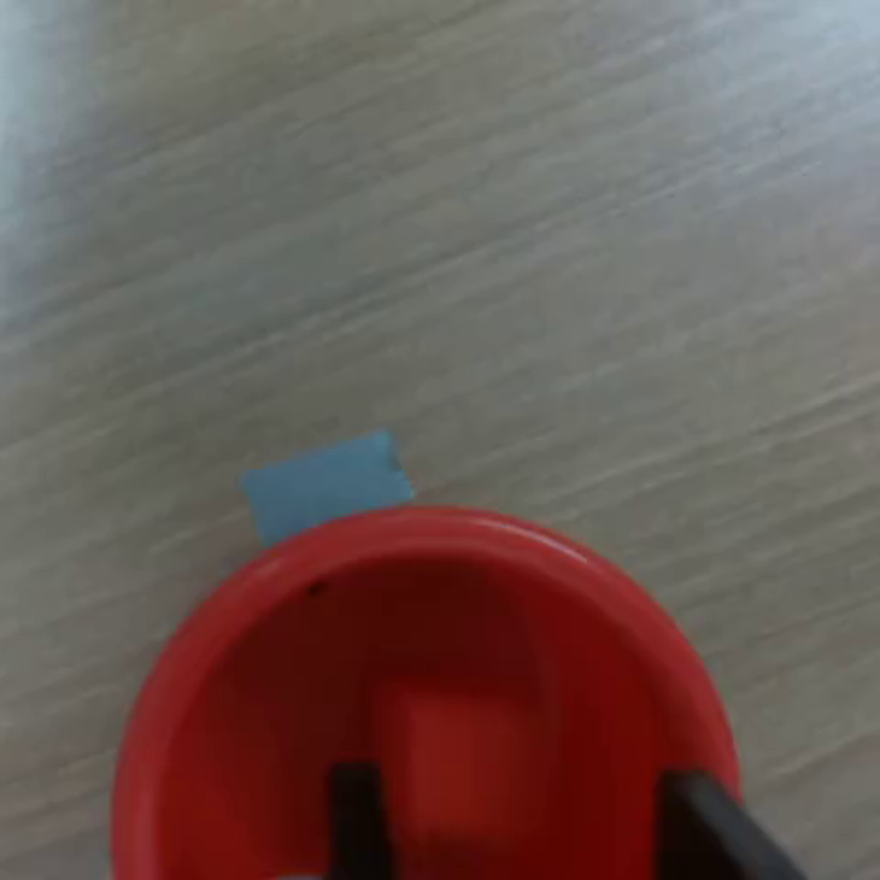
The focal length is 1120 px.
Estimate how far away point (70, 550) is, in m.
0.238
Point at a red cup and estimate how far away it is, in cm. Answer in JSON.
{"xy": [462, 649], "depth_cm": 23.8}
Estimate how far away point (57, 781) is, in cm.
24.0
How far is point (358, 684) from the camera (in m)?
0.237
